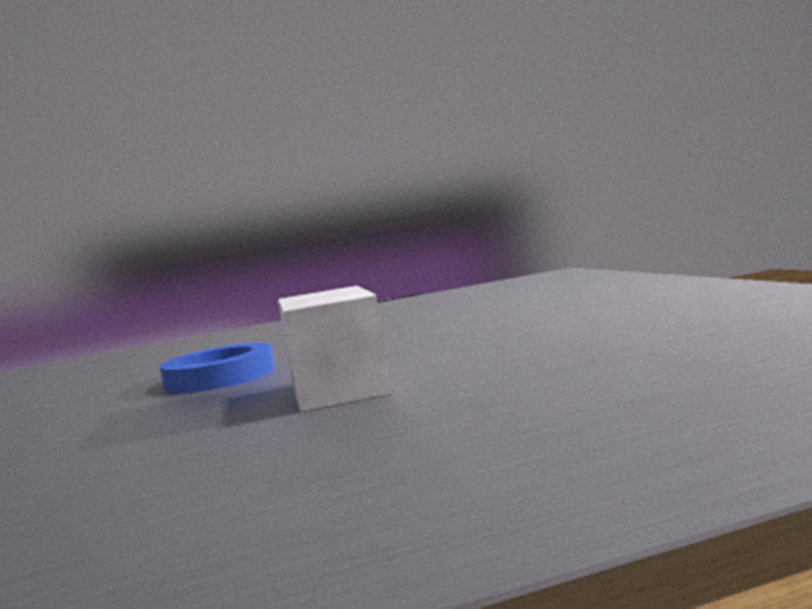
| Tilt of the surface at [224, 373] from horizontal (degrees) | 90 |
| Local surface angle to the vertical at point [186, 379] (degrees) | 0 |
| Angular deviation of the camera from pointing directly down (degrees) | 83 |
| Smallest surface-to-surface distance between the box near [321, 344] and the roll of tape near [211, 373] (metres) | 0.075 |
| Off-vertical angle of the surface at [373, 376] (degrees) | 0 |
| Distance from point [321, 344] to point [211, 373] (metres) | 0.185 |
